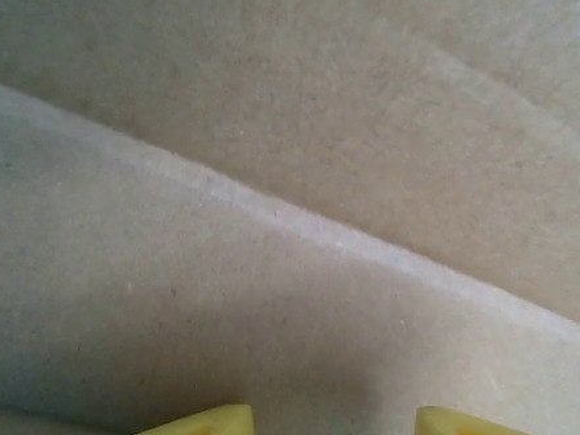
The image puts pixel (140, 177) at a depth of 11.0 cm.
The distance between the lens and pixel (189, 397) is 9.8 cm.
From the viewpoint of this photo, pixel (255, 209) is 11.8 cm away.
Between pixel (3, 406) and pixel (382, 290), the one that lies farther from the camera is pixel (382, 290).
